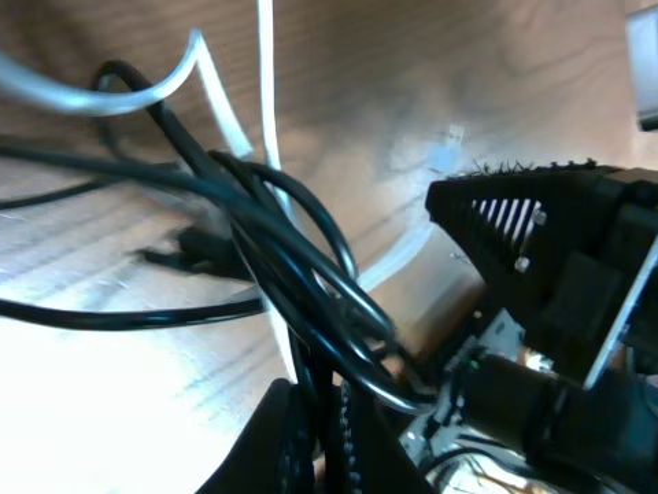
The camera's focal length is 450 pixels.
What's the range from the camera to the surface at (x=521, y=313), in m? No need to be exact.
0.17 metres

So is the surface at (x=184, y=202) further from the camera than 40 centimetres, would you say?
No

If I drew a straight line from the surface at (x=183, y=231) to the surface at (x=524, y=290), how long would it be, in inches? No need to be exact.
6 inches

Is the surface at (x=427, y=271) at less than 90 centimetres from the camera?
Yes

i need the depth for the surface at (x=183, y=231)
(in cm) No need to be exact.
20 centimetres

